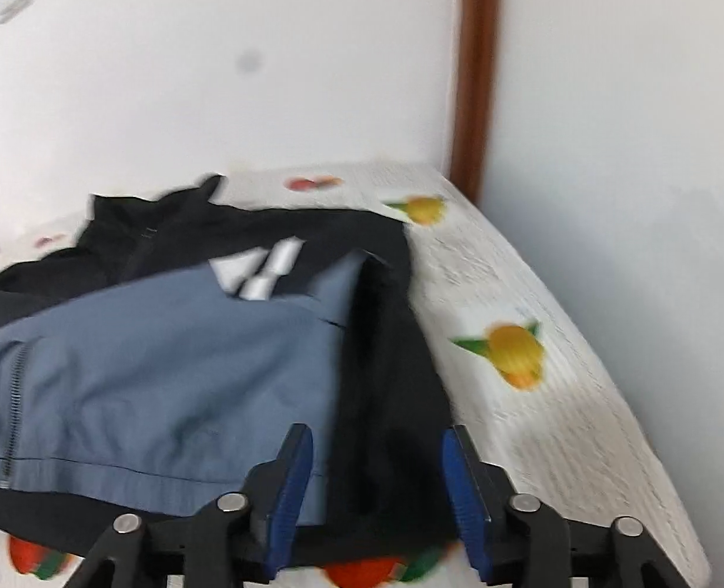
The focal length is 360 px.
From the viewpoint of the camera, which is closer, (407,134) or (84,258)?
(84,258)

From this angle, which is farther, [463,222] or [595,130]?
[463,222]

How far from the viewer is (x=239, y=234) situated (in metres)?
0.365

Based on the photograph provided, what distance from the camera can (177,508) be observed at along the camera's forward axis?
143 millimetres

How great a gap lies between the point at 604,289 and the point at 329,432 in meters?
0.330

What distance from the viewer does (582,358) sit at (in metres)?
0.245

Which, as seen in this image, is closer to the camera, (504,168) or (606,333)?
(606,333)

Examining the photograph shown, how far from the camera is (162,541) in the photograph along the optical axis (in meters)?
0.058

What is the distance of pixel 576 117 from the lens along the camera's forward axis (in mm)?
320

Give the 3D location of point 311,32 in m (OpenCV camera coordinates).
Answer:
(-0.075, -0.376, 0.417)

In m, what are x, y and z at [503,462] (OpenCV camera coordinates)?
(0.081, 0.095, 0.182)

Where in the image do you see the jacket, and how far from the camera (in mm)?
[134, 376], 191 mm

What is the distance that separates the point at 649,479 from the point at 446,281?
0.760 feet

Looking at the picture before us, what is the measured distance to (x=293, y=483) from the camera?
81 mm

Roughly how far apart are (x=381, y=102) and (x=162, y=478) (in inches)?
21.26

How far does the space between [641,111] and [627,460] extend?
29.8cm

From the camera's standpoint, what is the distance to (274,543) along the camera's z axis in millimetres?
61

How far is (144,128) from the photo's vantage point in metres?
0.443
